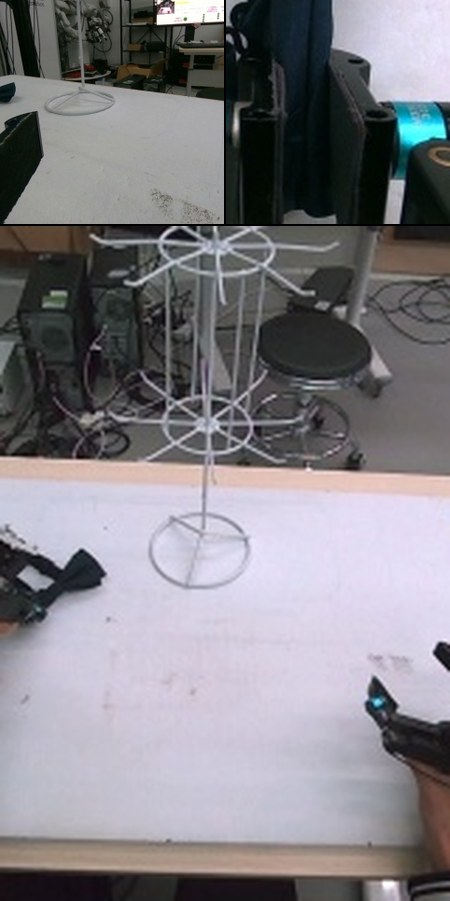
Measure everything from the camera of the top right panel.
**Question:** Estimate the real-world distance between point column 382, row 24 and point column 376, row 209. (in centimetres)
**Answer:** 6.0 cm

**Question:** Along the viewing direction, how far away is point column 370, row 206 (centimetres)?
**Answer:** 8.0 cm

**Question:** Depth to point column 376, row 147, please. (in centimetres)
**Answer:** 7.5 cm

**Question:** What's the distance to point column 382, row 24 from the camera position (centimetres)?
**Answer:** 12.3 cm

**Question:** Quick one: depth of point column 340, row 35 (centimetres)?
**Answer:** 12.1 cm

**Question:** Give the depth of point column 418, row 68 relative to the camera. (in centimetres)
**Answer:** 12.3 cm

